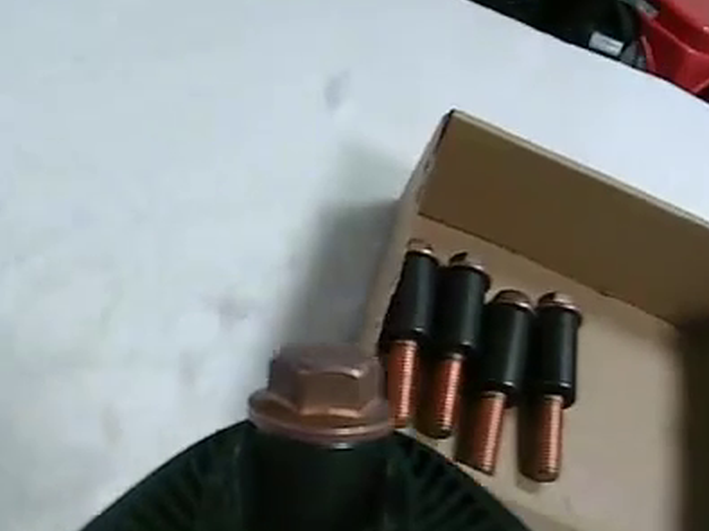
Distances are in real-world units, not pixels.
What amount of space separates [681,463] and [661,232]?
86mm

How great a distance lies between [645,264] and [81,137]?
220 mm

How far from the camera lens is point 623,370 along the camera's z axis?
31.3 centimetres

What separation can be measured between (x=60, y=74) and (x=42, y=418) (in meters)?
0.149

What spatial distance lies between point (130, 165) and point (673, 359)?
0.739ft

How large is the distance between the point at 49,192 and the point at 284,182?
87 millimetres

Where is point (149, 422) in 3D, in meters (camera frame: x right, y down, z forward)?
(-0.061, 0.047, 0.240)

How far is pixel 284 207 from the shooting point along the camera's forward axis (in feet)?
1.022

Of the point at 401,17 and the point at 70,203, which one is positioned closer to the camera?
the point at 70,203

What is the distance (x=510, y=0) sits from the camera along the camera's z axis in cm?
68.9

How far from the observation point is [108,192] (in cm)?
28.9

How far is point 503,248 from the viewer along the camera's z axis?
329mm

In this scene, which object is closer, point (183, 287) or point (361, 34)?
point (183, 287)

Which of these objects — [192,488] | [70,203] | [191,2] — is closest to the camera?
[192,488]

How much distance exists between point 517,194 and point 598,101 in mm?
148

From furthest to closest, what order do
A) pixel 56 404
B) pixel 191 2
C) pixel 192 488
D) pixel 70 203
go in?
pixel 191 2, pixel 70 203, pixel 56 404, pixel 192 488

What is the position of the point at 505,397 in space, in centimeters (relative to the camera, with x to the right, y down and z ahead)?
(5.0, 4.4, 26.9)

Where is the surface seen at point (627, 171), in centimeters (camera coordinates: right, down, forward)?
(13.3, -4.6, 40.1)

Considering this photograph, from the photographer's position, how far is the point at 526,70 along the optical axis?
1.389 ft

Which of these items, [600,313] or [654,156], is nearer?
[600,313]

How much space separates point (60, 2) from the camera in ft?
1.137

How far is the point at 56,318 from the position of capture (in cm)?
25.2

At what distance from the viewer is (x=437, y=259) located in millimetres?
290
